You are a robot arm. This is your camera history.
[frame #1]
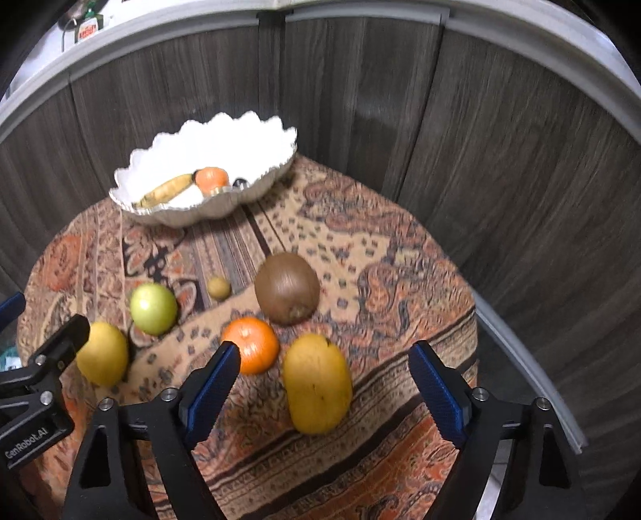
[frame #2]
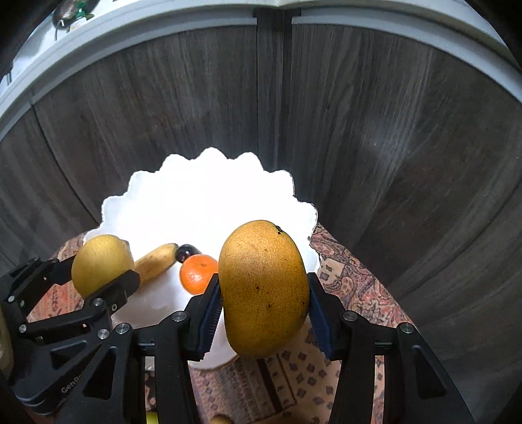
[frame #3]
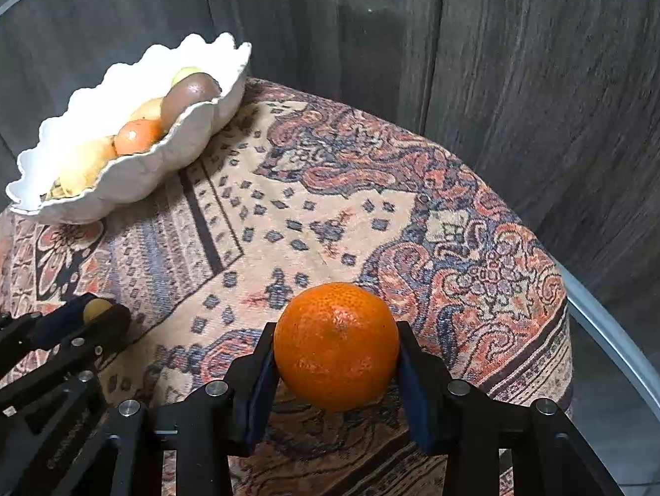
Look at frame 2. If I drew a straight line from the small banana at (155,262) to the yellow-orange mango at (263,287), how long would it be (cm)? 17.9 centimetres
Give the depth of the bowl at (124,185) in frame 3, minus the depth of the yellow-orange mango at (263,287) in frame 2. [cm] 8.0 centimetres
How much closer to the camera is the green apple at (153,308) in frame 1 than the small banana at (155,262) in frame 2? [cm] 3.3 centimetres
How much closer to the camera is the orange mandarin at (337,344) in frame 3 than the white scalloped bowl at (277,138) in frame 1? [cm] 25.5 centimetres
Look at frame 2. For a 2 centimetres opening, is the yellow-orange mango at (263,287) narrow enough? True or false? false
